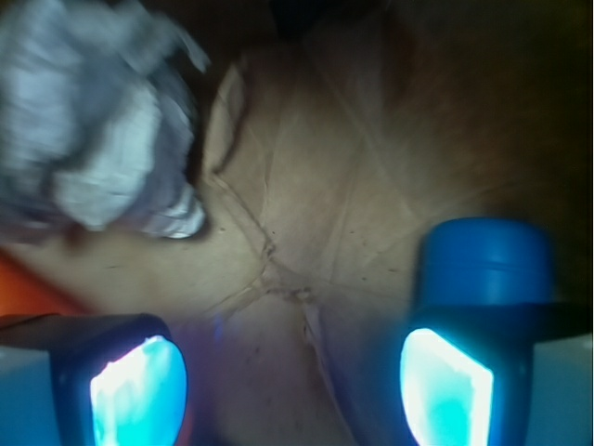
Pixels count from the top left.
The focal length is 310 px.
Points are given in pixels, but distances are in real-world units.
Input: How distant is point [245, 223] from point [55, 273]? Reply in plain English.
Output: Roughly 6 centimeters in a straight line.
Input: What depth does the camera see point [245, 223] at? Reply in plain English.
Output: Point [245, 223] sits about 9 centimeters away.
Input: Roughly how far is point [243, 196] from point [255, 20] in the actual scene? Reply in plain English.
Output: 6 centimeters
Input: Please report the distance between the lens and point [275, 384]. Reply in plain English.
Output: Looks like 9 centimeters.
Input: Point [280, 169] — depth? Reply in plain English.
Output: Roughly 10 centimeters.
